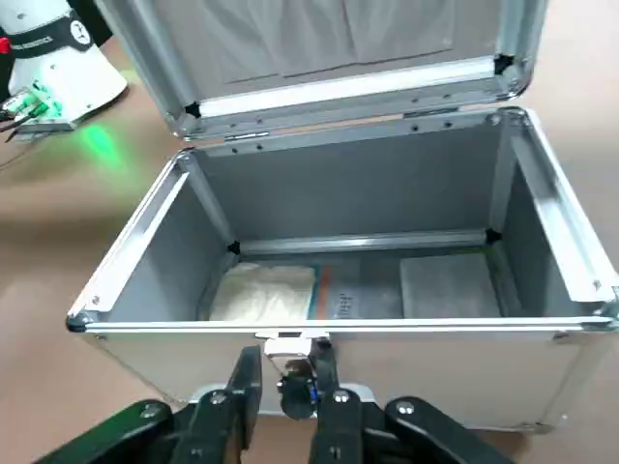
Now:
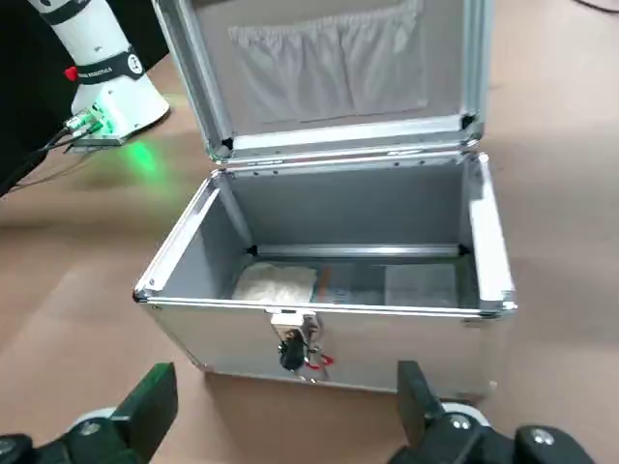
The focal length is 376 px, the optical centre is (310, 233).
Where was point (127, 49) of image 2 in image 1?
[68, 14]
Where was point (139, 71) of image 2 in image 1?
[87, 40]
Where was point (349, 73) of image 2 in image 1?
[349, 7]
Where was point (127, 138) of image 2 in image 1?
[80, 121]
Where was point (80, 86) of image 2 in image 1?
[16, 61]
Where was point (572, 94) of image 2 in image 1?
[593, 43]
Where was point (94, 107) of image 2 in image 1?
[35, 86]
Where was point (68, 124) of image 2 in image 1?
[5, 107]
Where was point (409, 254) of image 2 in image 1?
[427, 244]
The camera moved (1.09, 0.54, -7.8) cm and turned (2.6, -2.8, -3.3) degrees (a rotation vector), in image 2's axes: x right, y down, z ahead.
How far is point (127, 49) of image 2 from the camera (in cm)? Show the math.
In image 1: (68, 14)
Lens distortion: small
With the camera's turn undone = (68, 14) rotated by (-2.6, 2.8, 3.3) degrees = (110, 30)
Shift in y = 30 - 49 = -19 px
Pixels from centre = 30 - 233 = -203 px
Depth = (focal length * move down - pixels from centre * move ahead) / shift = (376 * 0.54 - (-203) * (-7.8)) / (-19) = (203.04 - 1583.4) / (-19) = -1380.36 / (-19) = 72.7 cm
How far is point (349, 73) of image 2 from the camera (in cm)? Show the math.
In image 1: (349, 7)
Lens distortion: small
With the camera's turn undone = (349, 7) rotated by (-2.6, 2.8, 3.3) degrees = (379, 31)
Shift in y = 31 - 73 = -42 px
Pixels from centre = 31 - 233 = -202 px
Depth = (focal length * move down - pixels from centre * move ahead) / shift = (376 * 0.54 - (-202) * (-7.8)) / (-42) = (203.04 - 1575.6) / (-42) = -1372.56 / (-42) = 32.7 cm
